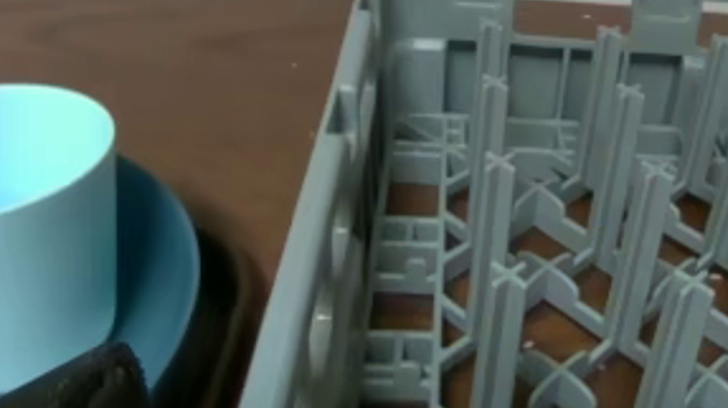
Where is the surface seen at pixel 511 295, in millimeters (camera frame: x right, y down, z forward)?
(40, 24, 221)

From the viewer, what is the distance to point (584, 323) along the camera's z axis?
323 millimetres

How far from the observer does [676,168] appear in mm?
401

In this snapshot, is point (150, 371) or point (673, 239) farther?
point (673, 239)

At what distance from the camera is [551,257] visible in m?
0.360

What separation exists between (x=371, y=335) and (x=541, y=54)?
177mm

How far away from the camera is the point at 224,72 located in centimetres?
50.0

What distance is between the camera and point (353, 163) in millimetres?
280

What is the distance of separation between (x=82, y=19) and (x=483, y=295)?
1.197 feet

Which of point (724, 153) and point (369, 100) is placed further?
point (724, 153)

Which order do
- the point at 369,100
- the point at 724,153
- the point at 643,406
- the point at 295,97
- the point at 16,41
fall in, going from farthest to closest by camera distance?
the point at 16,41
the point at 295,97
the point at 724,153
the point at 369,100
the point at 643,406

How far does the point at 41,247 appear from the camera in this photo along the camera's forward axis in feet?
0.879

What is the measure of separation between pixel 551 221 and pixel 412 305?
0.260 feet

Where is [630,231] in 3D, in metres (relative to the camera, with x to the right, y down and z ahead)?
(0.097, 0.011, 0.290)

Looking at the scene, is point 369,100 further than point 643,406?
Yes

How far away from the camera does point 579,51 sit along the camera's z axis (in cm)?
40.1

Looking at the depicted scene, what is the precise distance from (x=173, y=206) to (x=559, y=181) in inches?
7.11

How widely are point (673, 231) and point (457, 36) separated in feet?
0.465

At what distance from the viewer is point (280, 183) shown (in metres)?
0.413

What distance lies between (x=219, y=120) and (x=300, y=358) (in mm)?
275

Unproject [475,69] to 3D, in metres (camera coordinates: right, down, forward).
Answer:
(0.057, -0.068, 0.414)

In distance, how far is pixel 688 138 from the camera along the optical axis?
0.393m

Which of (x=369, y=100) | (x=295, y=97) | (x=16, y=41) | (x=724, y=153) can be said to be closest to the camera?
(x=369, y=100)
